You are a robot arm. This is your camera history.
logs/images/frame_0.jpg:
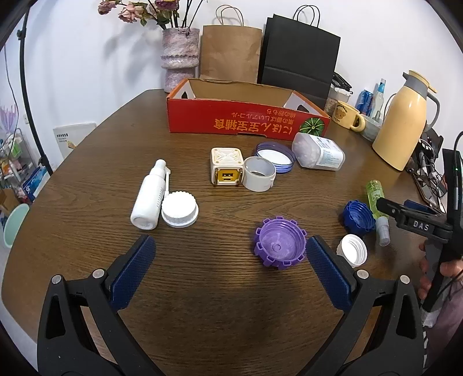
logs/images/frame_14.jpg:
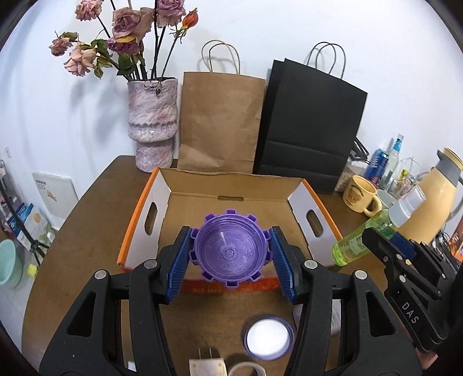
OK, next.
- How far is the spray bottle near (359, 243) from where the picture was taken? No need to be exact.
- 14 cm.
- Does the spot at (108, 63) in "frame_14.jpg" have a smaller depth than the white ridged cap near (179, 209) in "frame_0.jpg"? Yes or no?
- No.
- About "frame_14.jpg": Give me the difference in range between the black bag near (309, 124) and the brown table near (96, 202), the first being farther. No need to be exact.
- 6 cm.
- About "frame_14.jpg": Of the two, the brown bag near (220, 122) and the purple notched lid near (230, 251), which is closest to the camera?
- The purple notched lid.
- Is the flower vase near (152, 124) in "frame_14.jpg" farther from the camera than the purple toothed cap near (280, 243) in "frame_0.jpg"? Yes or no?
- Yes.
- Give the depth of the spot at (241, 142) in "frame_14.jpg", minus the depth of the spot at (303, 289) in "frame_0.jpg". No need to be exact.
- 30 cm.
